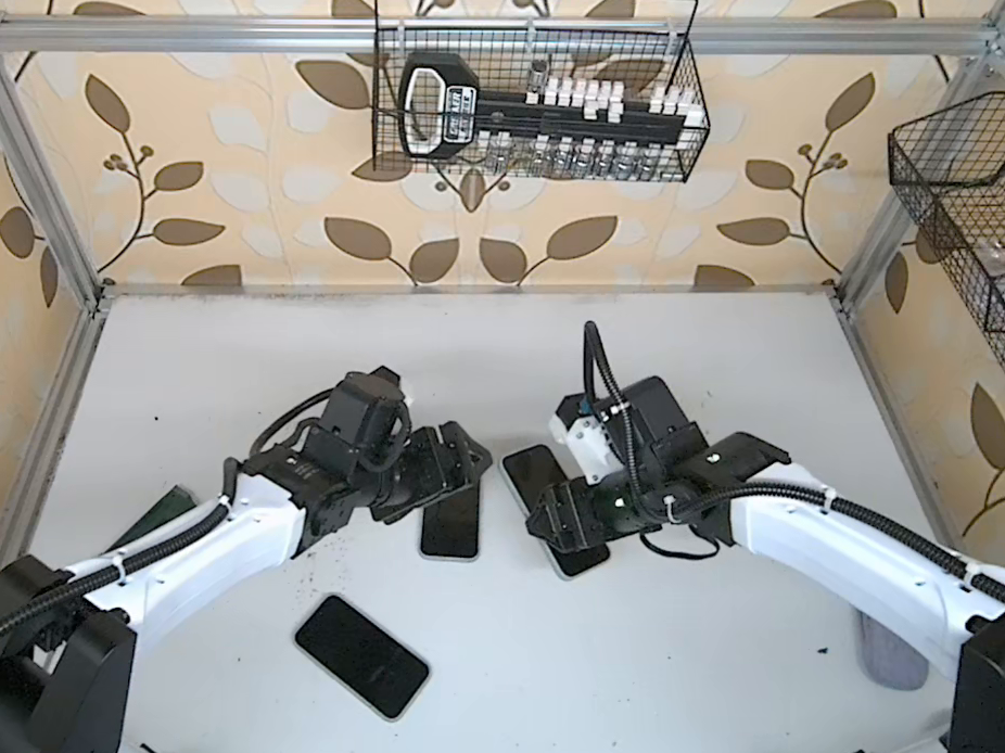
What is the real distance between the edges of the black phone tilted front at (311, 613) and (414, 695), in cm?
14.3
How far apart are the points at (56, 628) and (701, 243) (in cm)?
101.2
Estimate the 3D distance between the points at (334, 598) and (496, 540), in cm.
20.3
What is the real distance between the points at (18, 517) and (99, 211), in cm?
44.2
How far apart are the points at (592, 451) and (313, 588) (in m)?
0.369
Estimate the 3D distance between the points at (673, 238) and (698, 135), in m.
0.352
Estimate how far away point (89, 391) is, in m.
1.127
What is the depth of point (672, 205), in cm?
114.5
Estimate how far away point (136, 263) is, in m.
1.230
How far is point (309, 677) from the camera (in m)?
0.865
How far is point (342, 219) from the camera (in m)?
1.165
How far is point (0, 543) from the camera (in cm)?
102.1
